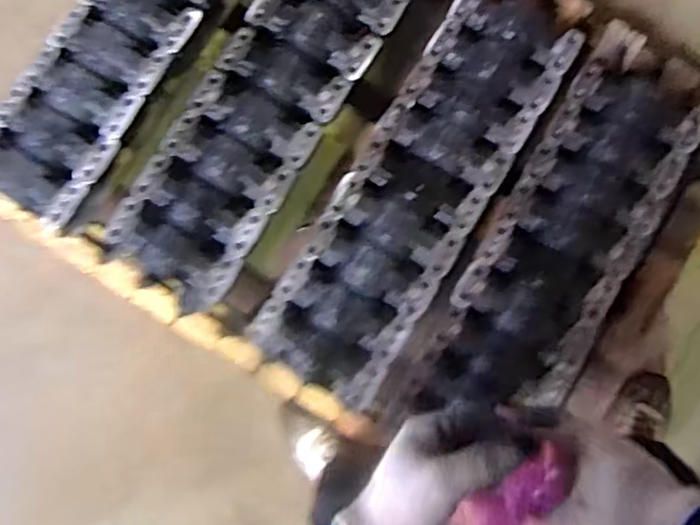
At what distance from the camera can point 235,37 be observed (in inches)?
43.49

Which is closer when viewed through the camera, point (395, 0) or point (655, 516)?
point (655, 516)

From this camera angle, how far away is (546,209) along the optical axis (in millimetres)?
1122

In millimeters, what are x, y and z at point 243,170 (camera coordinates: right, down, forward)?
(-176, -154, 1049)

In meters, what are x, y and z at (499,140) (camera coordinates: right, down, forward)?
(0.250, -0.210, 1.088)

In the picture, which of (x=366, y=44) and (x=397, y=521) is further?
(x=366, y=44)

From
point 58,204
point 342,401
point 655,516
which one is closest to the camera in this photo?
point 655,516

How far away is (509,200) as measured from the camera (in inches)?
45.31

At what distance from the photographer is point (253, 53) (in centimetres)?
111.3

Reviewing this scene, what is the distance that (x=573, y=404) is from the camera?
121.4 cm

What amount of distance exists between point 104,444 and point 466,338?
0.72 m

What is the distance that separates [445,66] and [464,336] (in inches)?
18.49

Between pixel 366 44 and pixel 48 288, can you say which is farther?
pixel 48 288

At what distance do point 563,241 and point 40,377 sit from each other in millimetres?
1006

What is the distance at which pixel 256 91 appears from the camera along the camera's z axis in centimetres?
107.0

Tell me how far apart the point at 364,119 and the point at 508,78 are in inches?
11.10

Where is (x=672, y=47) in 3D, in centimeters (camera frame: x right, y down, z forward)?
(62.5, -42.4, 125.5)

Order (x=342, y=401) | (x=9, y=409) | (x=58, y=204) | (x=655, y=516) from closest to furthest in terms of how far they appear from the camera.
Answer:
1. (x=655, y=516)
2. (x=58, y=204)
3. (x=342, y=401)
4. (x=9, y=409)

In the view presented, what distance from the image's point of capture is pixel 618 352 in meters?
1.23

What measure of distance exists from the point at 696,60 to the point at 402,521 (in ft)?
4.12

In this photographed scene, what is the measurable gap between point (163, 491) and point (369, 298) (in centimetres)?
58.6

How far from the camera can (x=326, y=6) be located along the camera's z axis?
1.06 m

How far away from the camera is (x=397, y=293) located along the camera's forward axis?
1.09 meters
